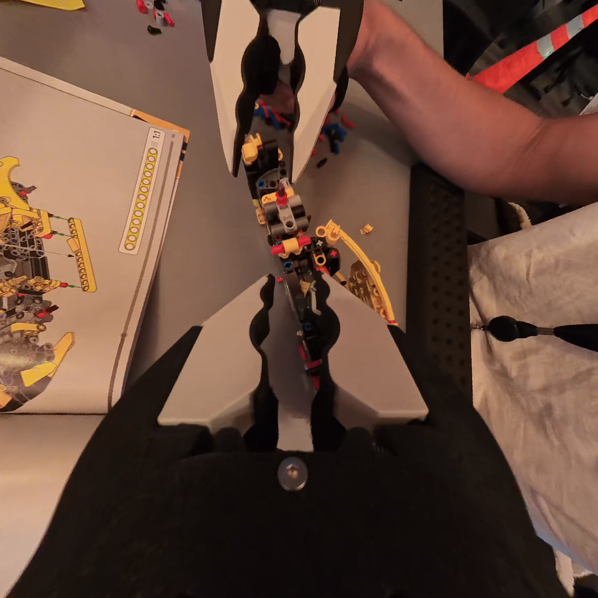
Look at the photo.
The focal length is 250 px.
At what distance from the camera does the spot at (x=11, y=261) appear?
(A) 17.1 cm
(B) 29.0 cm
A

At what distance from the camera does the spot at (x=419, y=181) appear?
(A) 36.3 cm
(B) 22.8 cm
A

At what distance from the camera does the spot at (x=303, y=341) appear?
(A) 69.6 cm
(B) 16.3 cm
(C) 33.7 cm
B

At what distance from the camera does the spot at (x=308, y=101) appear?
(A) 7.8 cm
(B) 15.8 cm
B

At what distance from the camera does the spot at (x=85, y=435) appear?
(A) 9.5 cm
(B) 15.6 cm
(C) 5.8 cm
B

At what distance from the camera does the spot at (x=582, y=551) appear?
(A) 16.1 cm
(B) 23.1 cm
B

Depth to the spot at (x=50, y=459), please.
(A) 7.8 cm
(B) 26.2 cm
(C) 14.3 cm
C

